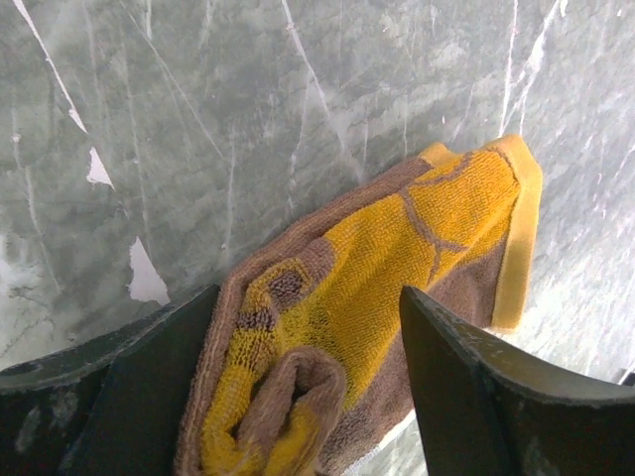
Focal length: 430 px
Operator: What's the depth to the surface at 591,305?
Robot: About 39.3 centimetres.
Operator: Next, the distance between the surface at 519,94 and the surface at 266,70.
Robot: About 15.9 centimetres.
Operator: Tell me if the surface at 560,444 is beyond 12 centimetres from the camera. Answer yes or no.
Robot: No.
Operator: For the surface at 427,357 and the surface at 207,182, which is farther from the camera?
Robot: The surface at 207,182.
Operator: Tell me the distance between the surface at 207,182 and the surface at 68,416.
Robot: About 9.0 centimetres.
